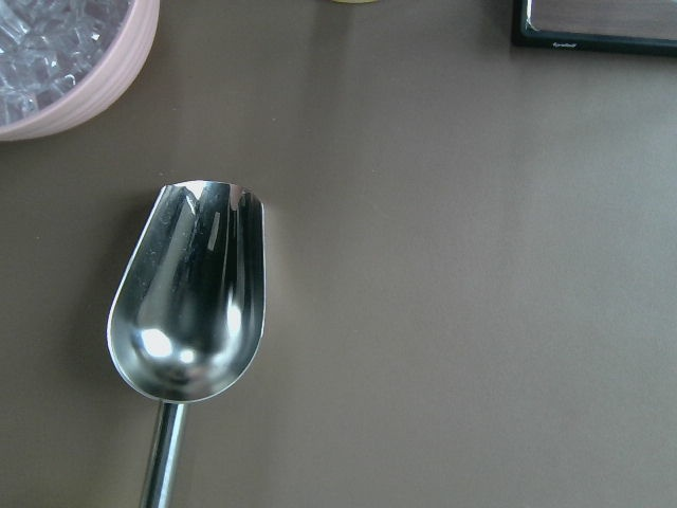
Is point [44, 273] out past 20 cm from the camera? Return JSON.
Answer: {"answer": true}
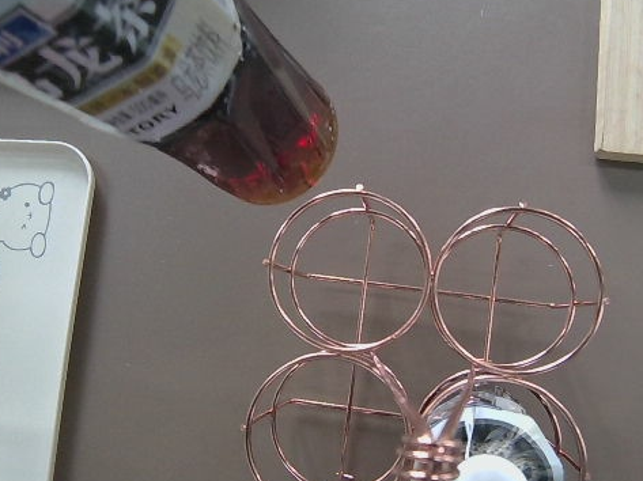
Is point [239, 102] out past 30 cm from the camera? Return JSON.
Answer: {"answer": false}
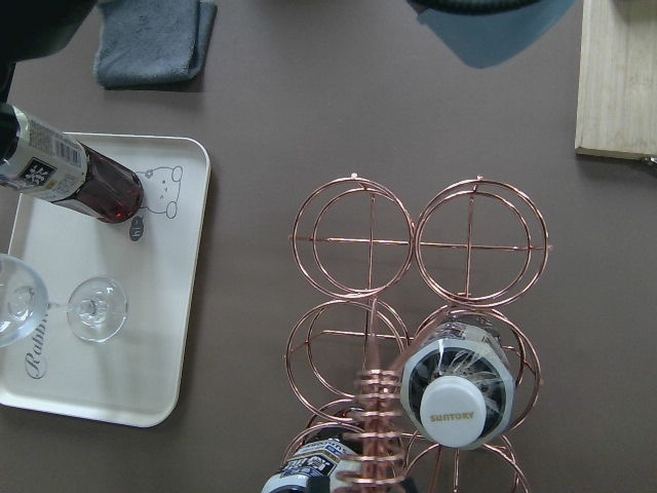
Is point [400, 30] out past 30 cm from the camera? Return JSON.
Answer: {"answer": true}
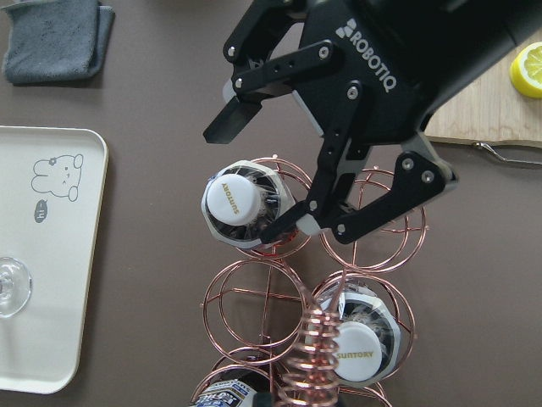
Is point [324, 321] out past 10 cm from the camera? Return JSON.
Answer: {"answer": true}
